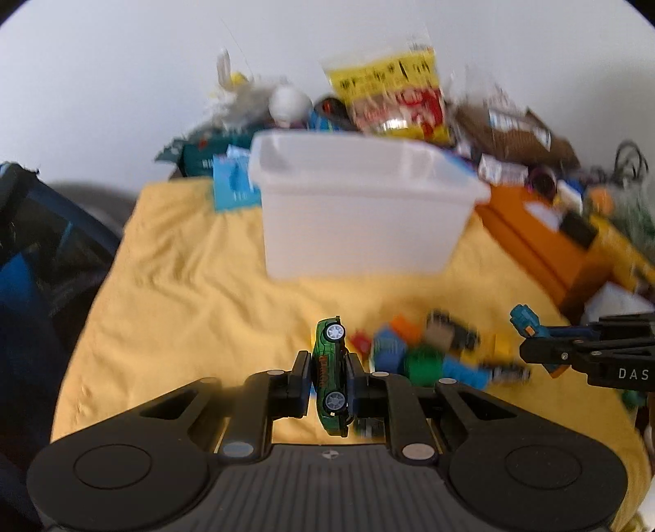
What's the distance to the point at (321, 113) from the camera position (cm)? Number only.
58.1
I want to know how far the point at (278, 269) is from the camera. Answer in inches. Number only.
14.0
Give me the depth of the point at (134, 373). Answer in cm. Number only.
24.2
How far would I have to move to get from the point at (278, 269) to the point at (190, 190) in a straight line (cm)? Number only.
26.2
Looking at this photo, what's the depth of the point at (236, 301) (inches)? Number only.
12.9
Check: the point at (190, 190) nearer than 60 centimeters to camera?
Yep.
